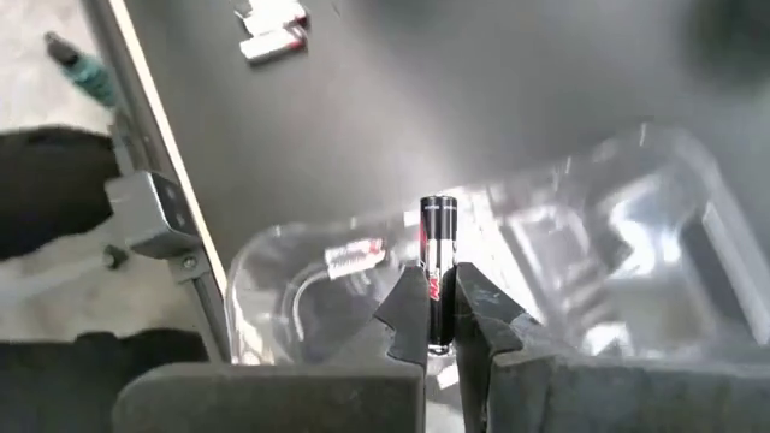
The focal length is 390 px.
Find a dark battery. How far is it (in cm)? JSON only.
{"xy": [439, 271], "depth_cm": 10.0}
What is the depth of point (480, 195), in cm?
30.5
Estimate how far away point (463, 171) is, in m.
0.309
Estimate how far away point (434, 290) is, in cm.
9.3
